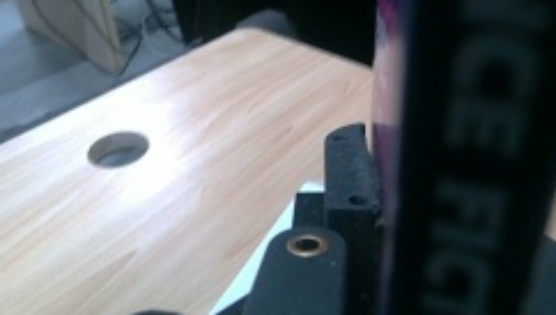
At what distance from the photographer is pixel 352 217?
0.281ft

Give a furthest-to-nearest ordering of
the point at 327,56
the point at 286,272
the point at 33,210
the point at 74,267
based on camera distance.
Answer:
the point at 327,56 > the point at 33,210 > the point at 74,267 > the point at 286,272

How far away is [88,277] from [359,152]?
276 mm

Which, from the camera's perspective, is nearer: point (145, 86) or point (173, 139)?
point (173, 139)

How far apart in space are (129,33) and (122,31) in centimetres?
3.2

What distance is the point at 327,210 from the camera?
0.286 ft

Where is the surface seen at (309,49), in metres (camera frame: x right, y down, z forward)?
(0.037, -0.125, 0.571)

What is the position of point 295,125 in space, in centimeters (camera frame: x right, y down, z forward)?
(1.7, -3.0, 45.8)

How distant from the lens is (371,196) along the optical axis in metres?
0.090

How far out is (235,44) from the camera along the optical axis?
0.585m

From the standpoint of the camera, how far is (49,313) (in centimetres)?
31.7

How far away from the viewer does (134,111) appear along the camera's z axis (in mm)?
483

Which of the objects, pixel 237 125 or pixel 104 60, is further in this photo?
pixel 104 60

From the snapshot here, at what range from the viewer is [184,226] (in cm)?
36.7

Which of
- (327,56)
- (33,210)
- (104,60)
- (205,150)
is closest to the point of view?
(33,210)

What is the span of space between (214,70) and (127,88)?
0.295ft

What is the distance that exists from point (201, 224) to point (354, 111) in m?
0.190

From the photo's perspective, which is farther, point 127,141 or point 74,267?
point 127,141

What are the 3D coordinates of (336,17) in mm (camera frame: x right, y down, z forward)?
(187, -445, 1550)

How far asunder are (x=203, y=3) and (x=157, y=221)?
1236 millimetres

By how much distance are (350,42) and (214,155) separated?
123.4cm

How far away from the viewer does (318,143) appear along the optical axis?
437mm

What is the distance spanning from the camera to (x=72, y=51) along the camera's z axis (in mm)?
1840
